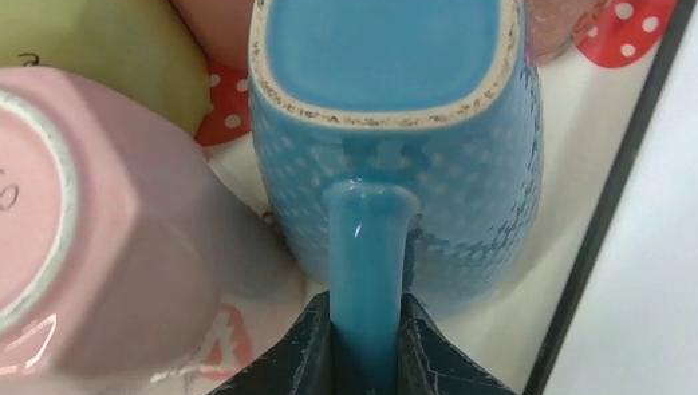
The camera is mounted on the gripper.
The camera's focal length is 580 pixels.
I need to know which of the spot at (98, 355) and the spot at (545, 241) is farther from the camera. the spot at (545, 241)
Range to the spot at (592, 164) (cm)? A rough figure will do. 21 cm
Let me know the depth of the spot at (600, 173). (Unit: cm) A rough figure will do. 20 cm
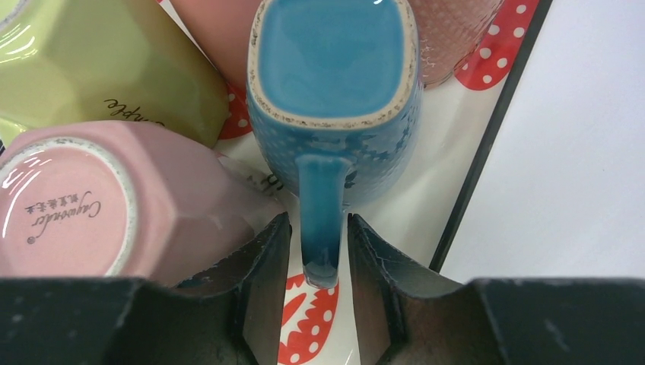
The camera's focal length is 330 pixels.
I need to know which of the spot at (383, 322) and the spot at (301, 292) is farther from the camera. the spot at (301, 292)
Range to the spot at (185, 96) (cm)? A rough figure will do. 16 cm
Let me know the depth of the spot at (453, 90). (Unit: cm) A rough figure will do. 20 cm
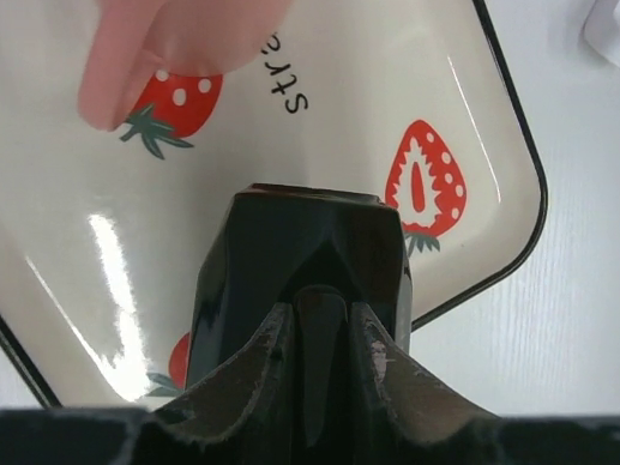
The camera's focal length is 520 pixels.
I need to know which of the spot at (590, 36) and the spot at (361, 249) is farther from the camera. the spot at (590, 36)
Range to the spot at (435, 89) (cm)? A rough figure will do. 26 cm
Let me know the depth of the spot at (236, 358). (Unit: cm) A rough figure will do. 10 cm
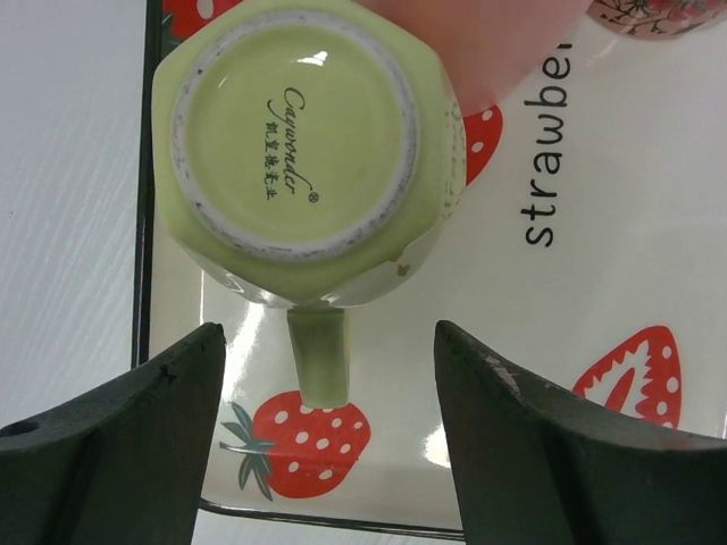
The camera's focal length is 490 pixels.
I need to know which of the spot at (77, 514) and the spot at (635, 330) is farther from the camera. the spot at (635, 330)
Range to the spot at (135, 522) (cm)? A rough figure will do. 8 cm
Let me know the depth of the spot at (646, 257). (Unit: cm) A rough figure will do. 20 cm
